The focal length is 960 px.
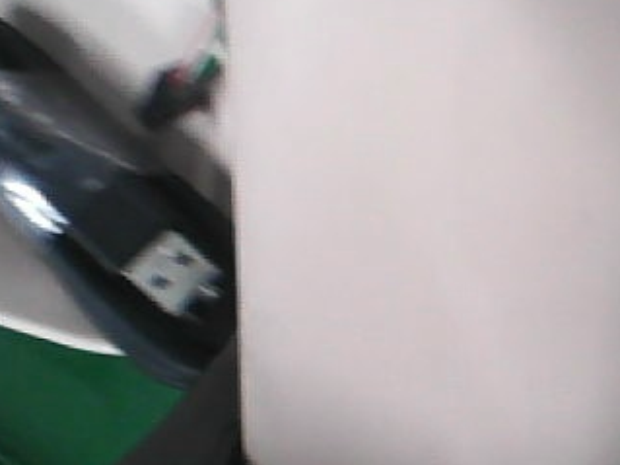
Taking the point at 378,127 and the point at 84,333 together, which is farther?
the point at 84,333

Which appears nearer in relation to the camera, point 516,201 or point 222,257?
point 516,201

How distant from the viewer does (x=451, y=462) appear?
8.2 centimetres

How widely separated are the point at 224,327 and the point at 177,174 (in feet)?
0.12

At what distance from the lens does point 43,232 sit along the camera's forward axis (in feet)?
0.61

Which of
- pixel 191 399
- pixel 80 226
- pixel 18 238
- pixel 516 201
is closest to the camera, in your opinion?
pixel 516 201

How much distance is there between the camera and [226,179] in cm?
21.3

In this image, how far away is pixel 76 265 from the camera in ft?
0.61

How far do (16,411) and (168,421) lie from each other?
0.20 meters

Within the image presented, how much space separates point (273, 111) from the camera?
82 mm

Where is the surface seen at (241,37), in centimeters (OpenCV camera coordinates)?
(-0.6, -1.7, 8.4)

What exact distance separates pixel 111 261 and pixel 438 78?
0.12 m

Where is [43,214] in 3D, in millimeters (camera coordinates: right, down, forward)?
(-49, -4, 185)

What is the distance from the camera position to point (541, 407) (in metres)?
0.08

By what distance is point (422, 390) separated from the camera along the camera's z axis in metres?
0.08

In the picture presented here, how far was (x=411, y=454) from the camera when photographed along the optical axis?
0.08 metres

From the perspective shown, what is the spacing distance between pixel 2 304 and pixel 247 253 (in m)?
0.12

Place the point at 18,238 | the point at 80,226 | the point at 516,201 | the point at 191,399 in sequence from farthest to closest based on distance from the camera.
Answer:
1. the point at 18,238
2. the point at 80,226
3. the point at 191,399
4. the point at 516,201

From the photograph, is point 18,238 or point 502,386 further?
point 18,238

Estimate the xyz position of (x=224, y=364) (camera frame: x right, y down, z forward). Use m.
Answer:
(-0.010, 0.016, 0.119)

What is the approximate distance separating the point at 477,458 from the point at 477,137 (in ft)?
0.09

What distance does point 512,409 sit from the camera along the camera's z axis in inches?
3.16
